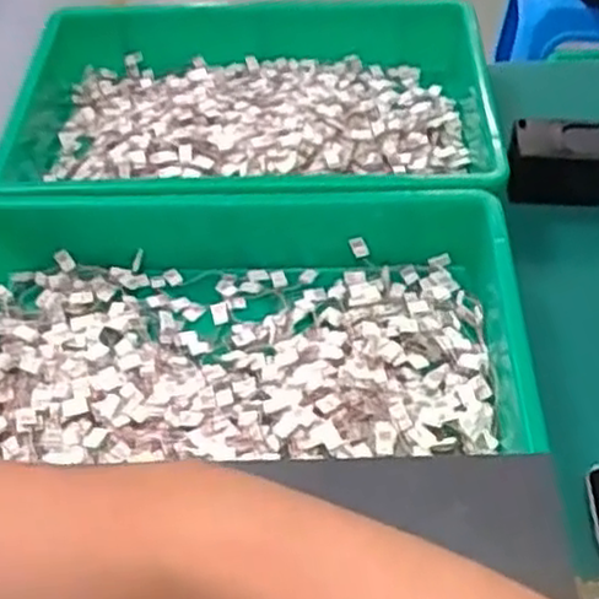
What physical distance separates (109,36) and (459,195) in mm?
407

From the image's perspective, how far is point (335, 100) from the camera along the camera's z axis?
2.860 feet

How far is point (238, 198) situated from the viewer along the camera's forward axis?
708 mm

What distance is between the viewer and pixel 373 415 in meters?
0.619

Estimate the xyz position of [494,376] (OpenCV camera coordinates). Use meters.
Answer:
(0.146, 0.058, 0.651)

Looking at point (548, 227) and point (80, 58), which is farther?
point (80, 58)

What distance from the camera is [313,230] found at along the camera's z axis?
0.725 m

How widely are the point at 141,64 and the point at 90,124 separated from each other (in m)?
0.097

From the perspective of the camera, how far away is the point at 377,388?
0.634 meters

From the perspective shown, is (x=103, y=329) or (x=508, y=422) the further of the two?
(x=103, y=329)

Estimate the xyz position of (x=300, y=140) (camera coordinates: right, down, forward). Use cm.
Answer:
(0.1, -14.5, 79.8)

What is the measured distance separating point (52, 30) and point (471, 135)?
424 mm

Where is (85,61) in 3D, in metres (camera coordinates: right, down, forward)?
(-0.221, -0.245, 0.908)

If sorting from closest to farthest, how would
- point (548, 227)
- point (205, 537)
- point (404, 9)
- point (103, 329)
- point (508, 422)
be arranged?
point (205, 537), point (508, 422), point (103, 329), point (548, 227), point (404, 9)

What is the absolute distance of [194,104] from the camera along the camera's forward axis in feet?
2.772

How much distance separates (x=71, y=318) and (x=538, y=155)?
16.83 inches

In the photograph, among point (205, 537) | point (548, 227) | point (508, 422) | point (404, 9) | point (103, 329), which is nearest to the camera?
point (205, 537)

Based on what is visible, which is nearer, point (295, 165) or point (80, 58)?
point (295, 165)

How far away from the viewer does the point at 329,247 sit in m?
0.737

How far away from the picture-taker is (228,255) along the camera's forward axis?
2.433ft

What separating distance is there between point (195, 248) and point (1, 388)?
0.638 feet

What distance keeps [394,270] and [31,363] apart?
304 mm

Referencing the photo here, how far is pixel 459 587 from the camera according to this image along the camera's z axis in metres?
0.291
